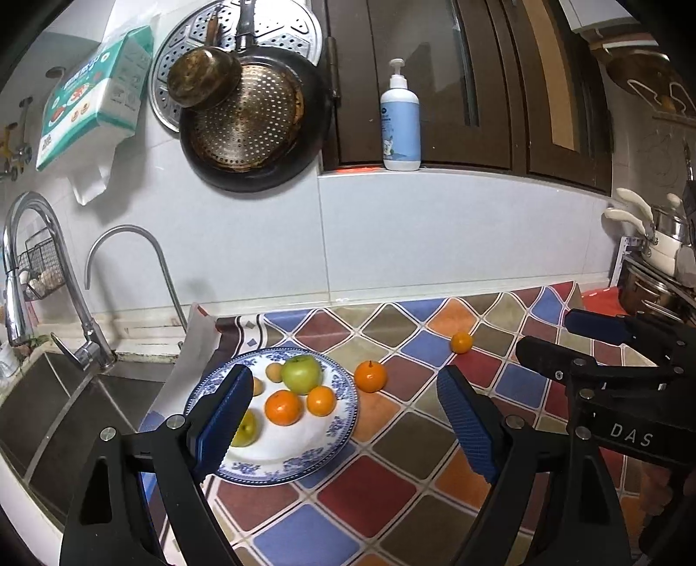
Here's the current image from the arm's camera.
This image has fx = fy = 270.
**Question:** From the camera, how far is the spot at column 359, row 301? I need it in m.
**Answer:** 0.440 meters.

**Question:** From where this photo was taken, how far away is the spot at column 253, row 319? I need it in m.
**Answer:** 0.420 meters.

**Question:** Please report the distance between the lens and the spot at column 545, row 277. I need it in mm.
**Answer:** 443 millimeters.

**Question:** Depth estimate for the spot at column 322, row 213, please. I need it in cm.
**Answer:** 38.5 centimeters.

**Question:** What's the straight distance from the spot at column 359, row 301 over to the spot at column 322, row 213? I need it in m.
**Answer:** 0.153 meters.

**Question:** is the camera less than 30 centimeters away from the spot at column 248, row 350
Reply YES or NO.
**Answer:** NO.

